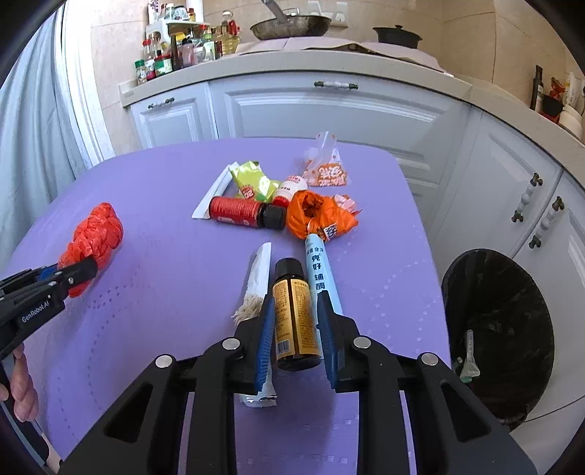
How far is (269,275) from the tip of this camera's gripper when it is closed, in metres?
0.040

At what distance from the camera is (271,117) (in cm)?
59.9

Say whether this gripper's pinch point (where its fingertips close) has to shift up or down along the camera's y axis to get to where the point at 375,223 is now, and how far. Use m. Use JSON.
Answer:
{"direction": "up", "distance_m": 0.057}

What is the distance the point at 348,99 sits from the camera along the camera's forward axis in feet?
1.691

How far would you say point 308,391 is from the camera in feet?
0.345

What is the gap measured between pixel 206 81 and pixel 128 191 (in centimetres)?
48.6

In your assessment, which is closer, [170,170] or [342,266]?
[342,266]

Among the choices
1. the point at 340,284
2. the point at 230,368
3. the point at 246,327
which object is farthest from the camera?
the point at 340,284

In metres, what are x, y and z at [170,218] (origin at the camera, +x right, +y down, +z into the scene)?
(-0.136, -0.029, 0.215)

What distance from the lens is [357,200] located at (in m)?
0.224

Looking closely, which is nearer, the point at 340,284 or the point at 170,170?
the point at 340,284

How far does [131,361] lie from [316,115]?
0.673 meters

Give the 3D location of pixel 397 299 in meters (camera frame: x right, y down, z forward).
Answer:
(0.072, 0.038, 0.144)

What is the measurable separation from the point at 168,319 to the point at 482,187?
26.81 inches

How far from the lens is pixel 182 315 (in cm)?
13.9

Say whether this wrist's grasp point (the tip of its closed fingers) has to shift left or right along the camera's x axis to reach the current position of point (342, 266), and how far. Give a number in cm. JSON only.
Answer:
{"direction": "right", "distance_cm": 3.4}

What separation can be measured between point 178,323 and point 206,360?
8.6cm

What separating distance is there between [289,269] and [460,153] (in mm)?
718

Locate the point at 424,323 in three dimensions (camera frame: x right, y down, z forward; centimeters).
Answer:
(8.8, 5.3, 12.8)

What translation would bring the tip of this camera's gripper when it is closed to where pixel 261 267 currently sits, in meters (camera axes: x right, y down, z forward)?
(-0.024, -0.021, 0.023)

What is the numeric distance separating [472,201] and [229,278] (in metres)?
0.646

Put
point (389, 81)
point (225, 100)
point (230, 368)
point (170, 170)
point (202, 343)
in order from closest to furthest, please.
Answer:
point (230, 368), point (202, 343), point (170, 170), point (389, 81), point (225, 100)

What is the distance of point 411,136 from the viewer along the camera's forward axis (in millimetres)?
547

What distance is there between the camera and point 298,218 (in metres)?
0.167

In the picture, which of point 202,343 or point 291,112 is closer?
point 202,343

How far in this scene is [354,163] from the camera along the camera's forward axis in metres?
0.286

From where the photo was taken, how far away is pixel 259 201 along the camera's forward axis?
19.1 cm
